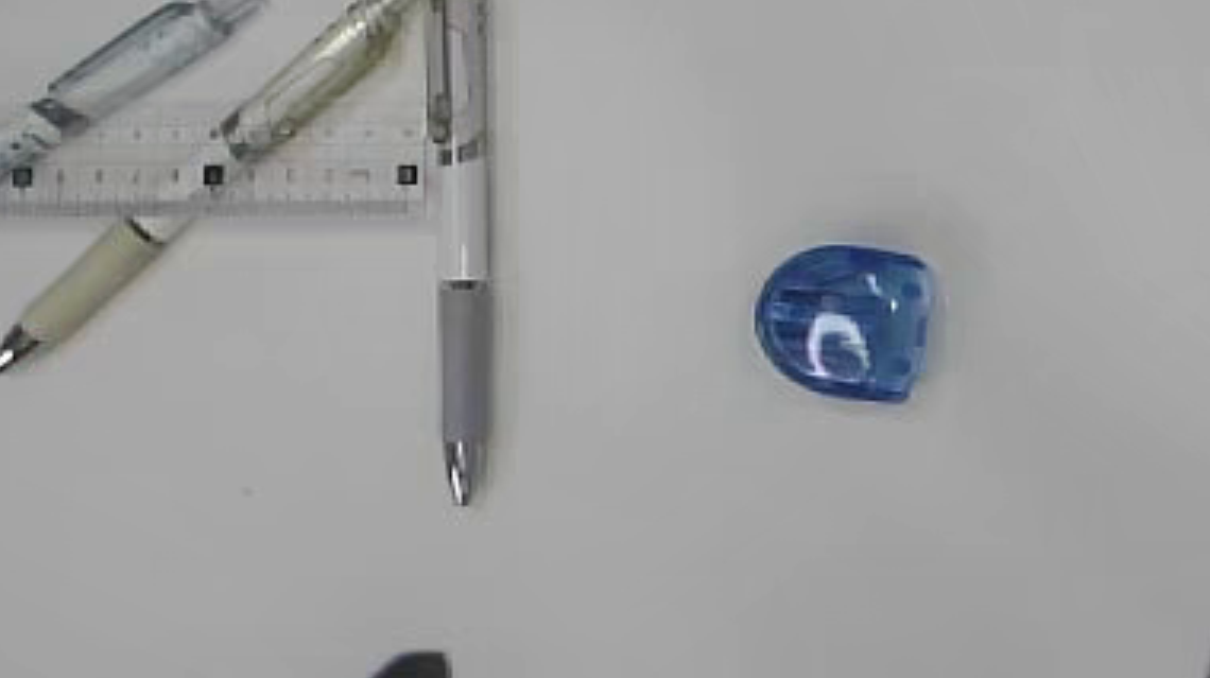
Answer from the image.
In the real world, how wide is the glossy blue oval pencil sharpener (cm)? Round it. 4 centimetres
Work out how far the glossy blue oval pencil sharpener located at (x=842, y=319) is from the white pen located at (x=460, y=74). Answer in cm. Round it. 12 centimetres
